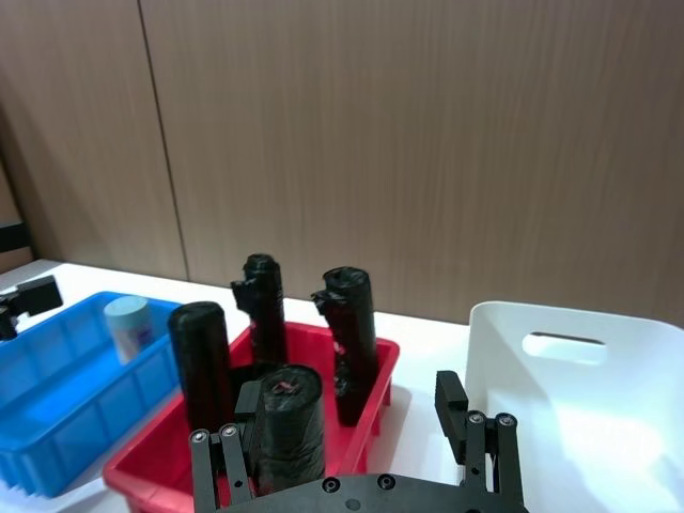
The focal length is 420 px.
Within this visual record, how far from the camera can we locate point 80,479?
378mm

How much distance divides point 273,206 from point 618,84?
0.463m

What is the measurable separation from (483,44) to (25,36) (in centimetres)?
70.8

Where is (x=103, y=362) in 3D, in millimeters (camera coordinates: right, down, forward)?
(-305, 137, 539)

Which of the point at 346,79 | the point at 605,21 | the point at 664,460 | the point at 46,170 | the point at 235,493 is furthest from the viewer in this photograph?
the point at 46,170

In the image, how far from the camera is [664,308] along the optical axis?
516 millimetres

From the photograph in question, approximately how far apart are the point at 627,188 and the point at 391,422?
1.242ft

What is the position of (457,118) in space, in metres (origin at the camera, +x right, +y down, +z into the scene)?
(0.145, -0.171, 0.517)

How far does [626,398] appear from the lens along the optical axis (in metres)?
0.419

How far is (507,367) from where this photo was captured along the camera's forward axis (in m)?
0.456

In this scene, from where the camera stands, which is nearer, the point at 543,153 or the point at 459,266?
the point at 543,153

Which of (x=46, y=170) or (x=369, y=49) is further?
(x=46, y=170)

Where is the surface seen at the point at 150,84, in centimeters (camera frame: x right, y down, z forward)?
(-29.0, -26.3, 63.8)

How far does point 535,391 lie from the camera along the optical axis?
0.453 m

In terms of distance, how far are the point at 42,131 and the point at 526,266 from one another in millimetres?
832

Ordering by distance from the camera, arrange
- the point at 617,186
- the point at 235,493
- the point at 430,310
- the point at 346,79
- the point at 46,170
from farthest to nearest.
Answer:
the point at 46,170, the point at 430,310, the point at 346,79, the point at 617,186, the point at 235,493

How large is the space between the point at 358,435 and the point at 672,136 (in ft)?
1.487

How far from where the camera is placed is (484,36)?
1.561 feet

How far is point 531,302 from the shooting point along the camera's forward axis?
57.2cm

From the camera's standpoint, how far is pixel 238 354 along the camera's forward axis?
45.7 centimetres

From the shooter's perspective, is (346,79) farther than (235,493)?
Yes

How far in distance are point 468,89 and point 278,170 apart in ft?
0.933

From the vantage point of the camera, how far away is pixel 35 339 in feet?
1.600
